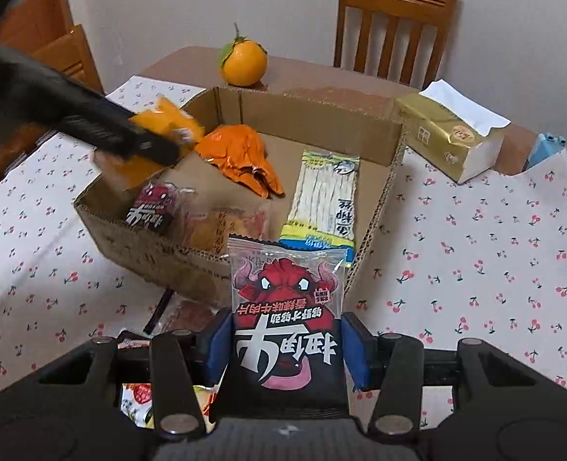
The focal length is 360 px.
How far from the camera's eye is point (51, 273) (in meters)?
0.337

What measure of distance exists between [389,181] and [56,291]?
34.8cm

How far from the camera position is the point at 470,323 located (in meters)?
0.302

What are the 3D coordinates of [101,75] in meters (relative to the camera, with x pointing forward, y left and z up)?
(1.905, 1.129, 0.960)

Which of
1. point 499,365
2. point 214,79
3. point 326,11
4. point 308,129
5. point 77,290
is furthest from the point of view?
point 326,11

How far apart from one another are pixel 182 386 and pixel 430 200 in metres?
0.395

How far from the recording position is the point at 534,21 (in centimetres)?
81.6

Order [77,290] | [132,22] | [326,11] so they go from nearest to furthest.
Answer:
[77,290], [326,11], [132,22]

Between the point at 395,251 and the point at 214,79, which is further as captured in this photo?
the point at 214,79

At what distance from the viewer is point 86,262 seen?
0.349 metres

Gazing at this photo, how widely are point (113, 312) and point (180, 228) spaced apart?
105 mm

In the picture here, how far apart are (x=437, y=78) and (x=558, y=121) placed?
491mm

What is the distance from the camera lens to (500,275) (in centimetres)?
33.6

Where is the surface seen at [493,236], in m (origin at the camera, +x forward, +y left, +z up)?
(0.369, -0.242, -0.007)

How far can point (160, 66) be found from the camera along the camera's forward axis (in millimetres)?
663

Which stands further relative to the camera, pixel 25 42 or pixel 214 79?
pixel 25 42

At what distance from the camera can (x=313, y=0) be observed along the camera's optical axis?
113.4 cm

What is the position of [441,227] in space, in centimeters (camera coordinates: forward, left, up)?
(37.8, -17.5, 0.4)

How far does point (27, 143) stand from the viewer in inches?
21.28

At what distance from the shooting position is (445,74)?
1117mm

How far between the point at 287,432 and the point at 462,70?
134.0cm

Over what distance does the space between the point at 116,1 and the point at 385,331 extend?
1962 mm

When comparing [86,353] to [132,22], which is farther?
[132,22]
